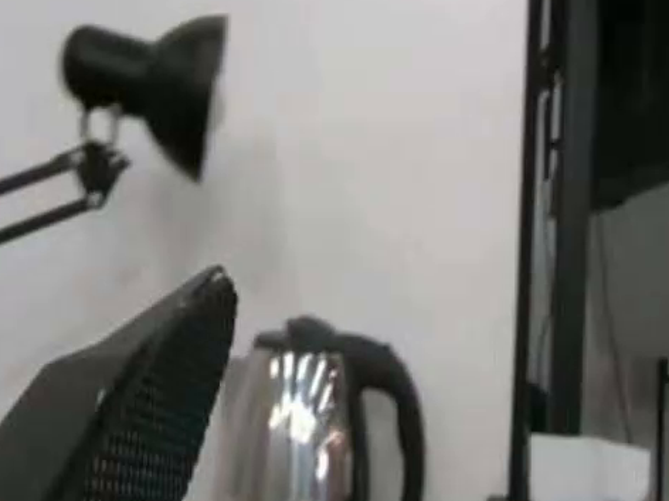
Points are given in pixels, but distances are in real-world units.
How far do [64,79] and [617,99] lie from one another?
25.75 inches

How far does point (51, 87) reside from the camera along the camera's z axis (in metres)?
0.82

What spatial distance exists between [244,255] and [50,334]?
0.717ft

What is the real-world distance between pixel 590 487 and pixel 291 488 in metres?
0.30

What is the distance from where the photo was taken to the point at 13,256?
2.693 ft

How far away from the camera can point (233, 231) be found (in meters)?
0.79

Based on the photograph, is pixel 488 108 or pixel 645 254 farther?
pixel 645 254

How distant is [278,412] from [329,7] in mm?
344

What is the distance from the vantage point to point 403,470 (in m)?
0.69

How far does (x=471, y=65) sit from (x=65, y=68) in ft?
1.31

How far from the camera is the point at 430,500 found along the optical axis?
75.1cm

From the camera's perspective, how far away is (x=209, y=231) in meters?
0.79

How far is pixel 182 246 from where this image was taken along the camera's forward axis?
79.3 cm

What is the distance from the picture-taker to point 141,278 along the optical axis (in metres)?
0.80

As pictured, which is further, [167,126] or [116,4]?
[116,4]

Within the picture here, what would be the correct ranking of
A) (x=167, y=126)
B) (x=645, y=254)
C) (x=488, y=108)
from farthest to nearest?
(x=645, y=254) → (x=488, y=108) → (x=167, y=126)

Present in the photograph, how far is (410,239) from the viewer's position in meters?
0.76

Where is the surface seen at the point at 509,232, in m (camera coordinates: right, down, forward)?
(0.194, -0.014, 0.743)

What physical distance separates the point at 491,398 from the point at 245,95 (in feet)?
1.21

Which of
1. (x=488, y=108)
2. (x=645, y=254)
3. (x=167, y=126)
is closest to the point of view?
(x=167, y=126)

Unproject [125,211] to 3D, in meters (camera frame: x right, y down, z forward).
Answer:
(-0.223, -0.033, 0.804)

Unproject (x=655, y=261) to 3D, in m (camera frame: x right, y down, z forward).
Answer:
(0.821, 0.024, 1.661)

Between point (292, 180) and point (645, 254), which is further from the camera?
point (645, 254)
